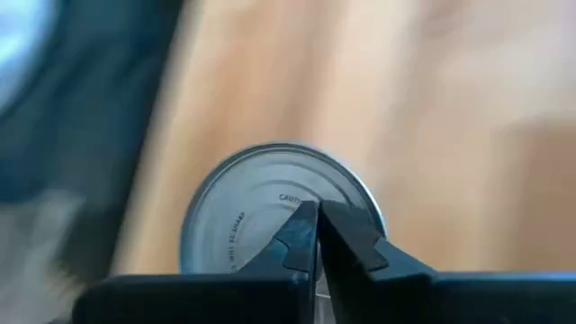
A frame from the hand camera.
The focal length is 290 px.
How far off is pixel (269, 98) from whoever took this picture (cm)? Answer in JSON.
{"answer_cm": 15.5}
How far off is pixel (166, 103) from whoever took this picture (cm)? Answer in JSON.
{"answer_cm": 17.6}
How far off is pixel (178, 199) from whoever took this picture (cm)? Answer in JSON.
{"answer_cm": 16.6}
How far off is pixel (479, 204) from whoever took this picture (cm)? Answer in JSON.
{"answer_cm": 11.9}
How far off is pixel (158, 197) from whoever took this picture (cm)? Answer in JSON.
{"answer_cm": 17.0}
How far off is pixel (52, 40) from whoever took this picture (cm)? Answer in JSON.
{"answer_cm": 22.1}
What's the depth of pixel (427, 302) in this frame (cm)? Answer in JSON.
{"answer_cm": 3.8}
